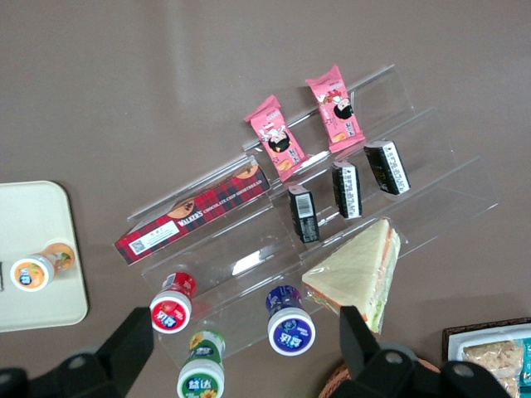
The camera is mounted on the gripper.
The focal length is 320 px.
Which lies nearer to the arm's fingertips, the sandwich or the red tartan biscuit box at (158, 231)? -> sandwich
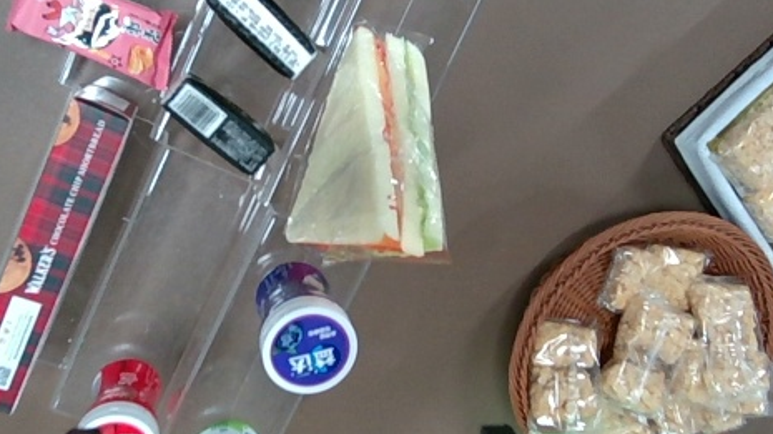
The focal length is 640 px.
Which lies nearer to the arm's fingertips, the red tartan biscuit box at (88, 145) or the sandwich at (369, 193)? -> sandwich
